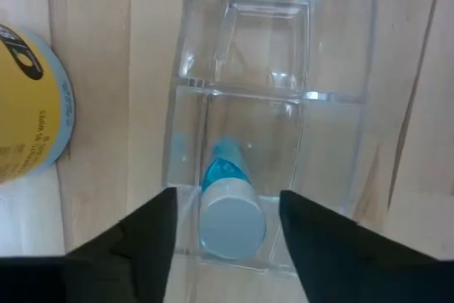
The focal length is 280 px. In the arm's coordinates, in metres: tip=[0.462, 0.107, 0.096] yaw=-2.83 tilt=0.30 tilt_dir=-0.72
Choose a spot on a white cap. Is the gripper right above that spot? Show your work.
White cap: pixel (229, 208)
Going straight down, the gripper lands at: (229, 200)
Error right in the image ~ 0.002 m
Error up in the image ~ 0.004 m
Image right, in the arm's axes = (cos(yaw), sin(yaw)) = (cos(-2.83), sin(-2.83)) = (-0.952, -0.307)
Image up, in the arm's axes = (-sin(yaw), cos(yaw)) = (0.307, -0.952)
Move = error right * image right + error up * image up = 0.002 * (-0.952, -0.307) + 0.004 * (0.307, -0.952) = (-0.001, -0.004) m
New position = tip + move = (0.462, 0.107) + (-0.001, -0.004) = (0.461, 0.103) m
Length of the move = sqrt((-0.001)**2 + (-0.004)**2) = 0.004 m
Lined up (within 0.02 m)? 0.004 < 0.02, so yes
